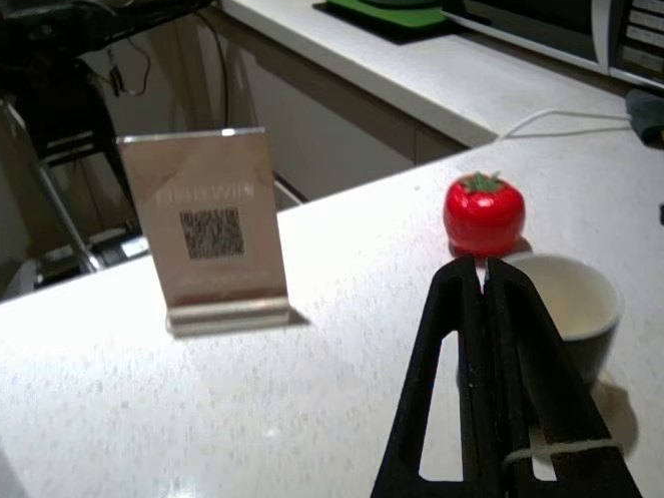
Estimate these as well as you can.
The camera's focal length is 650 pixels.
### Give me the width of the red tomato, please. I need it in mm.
72

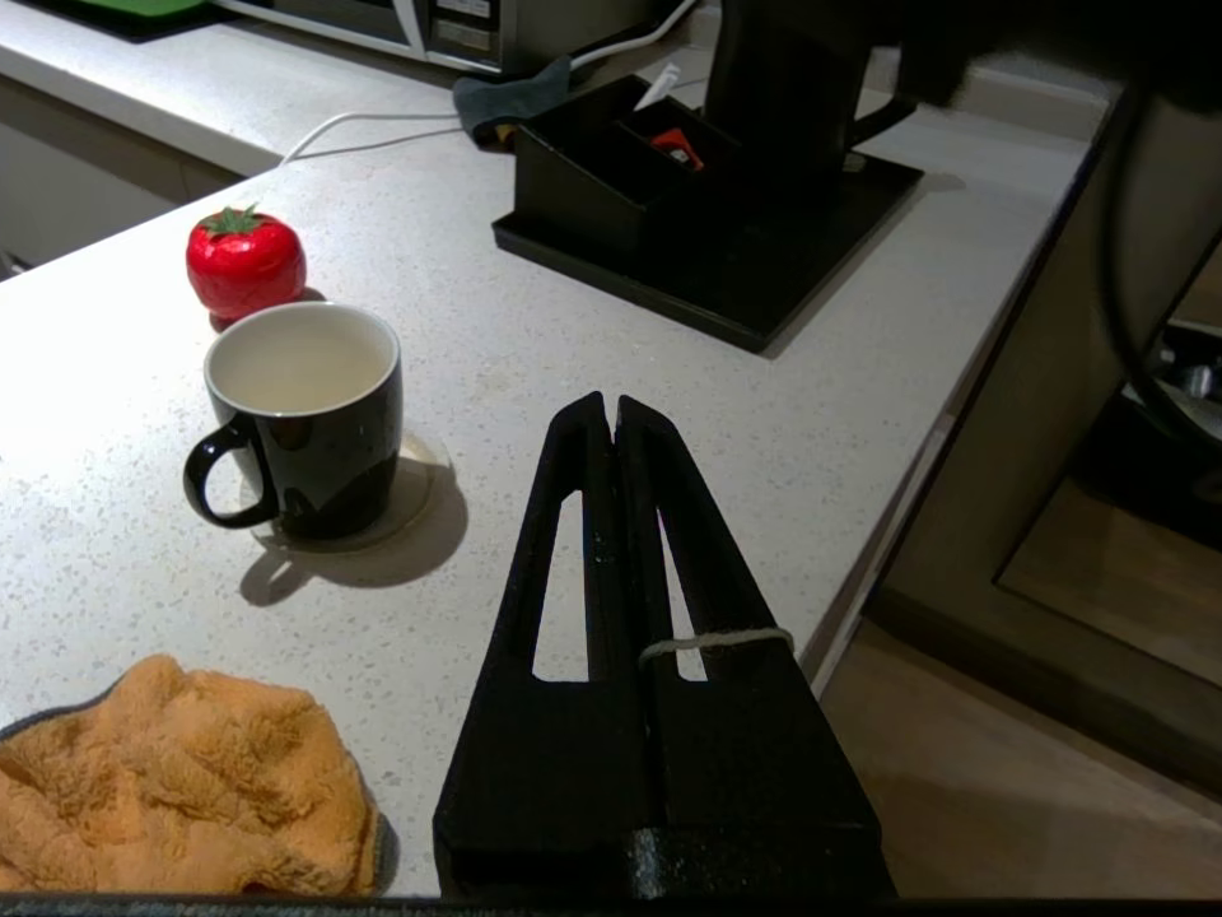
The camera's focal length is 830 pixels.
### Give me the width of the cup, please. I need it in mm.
87

